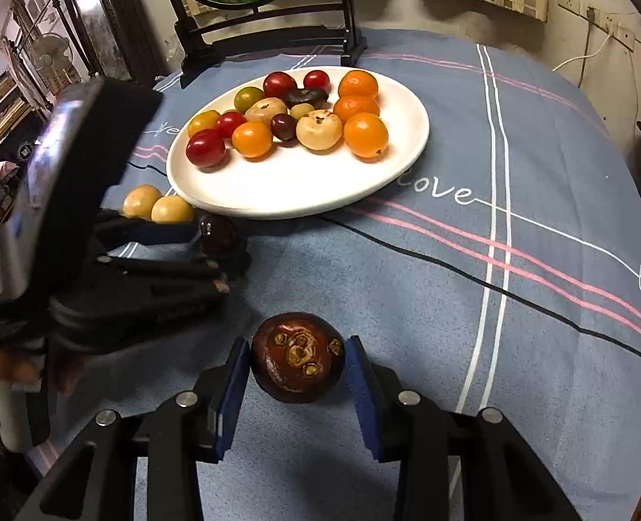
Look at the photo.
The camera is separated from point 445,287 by 16.8 cm.
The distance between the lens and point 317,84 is 29.3 cm.
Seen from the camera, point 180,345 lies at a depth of 17.3 cm.
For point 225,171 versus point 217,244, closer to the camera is point 217,244.
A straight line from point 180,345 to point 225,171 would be 16.7 cm long.
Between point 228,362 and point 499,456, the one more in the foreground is point 499,456.
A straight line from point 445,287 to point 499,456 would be 12.8 cm long.
